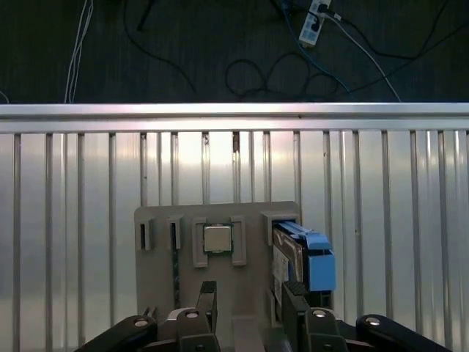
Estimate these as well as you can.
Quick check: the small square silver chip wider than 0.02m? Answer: yes
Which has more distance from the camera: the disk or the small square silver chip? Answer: the small square silver chip
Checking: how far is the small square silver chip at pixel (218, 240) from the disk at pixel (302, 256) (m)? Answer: approximately 0.15m
